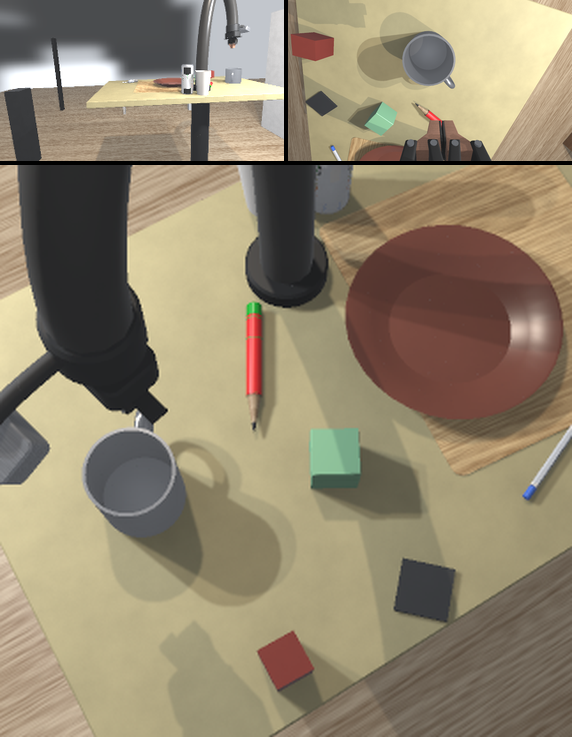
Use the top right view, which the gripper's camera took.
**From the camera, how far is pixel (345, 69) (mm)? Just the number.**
302

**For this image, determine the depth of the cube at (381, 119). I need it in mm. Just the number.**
299

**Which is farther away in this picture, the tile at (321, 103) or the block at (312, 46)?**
tile

